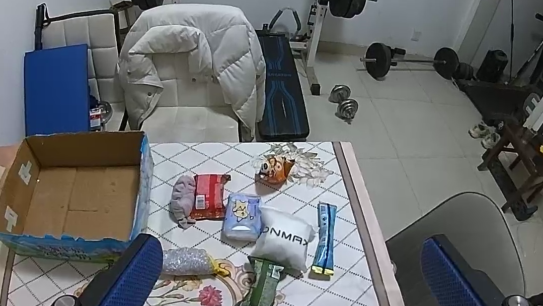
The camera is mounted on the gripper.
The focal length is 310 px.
**Question:** Which way should the camera pan to push the grey plush further from the centre of the view, left or right? Return JSON.
**Answer:** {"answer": "right"}

**Question:** Sliding the empty open cardboard box seen at <73, 193> straight sideways out of the frame, which way is the longer trip, right or left? Return JSON.
**Answer:** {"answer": "right"}

**Question:** Does the left half of the photo contain less or more of the grey plush than the right half? Return JSON.
**Answer:** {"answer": "more"}

**Question:** Coming at the blue stick pack seen at <324, 241> from the same side as the blue tissue pack seen at <242, 217>: is that the left or right in the camera image? Return JSON.
**Answer:** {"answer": "left"}

